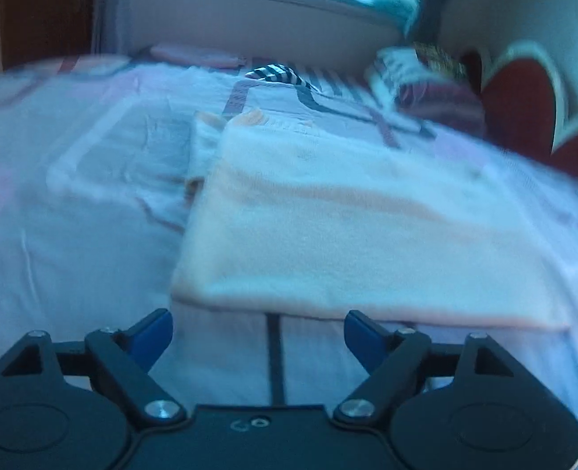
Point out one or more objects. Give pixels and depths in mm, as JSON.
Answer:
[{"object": "pale peach knitted garment", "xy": [358, 237], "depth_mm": 263}]

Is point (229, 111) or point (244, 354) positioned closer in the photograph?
point (244, 354)

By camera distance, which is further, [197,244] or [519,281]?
[519,281]

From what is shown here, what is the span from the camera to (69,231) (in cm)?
20.1

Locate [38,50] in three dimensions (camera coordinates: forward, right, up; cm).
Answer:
(151.5, -166.8, 127.3)

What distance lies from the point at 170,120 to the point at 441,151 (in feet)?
1.361

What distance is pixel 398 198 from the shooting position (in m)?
0.319

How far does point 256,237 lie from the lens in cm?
23.3

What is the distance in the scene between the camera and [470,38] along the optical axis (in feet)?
5.489

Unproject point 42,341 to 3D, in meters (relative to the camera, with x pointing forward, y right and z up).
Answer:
(0.074, -0.072, -0.032)

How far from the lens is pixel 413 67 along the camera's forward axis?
4.689 feet

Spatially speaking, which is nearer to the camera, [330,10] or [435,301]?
[435,301]

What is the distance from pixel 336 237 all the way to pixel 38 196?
0.810 ft

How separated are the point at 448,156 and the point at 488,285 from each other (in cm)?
30.0

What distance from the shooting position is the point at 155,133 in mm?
339

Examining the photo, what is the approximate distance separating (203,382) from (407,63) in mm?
1756

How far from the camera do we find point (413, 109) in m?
1.389

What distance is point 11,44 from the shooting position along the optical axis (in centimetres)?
143.4
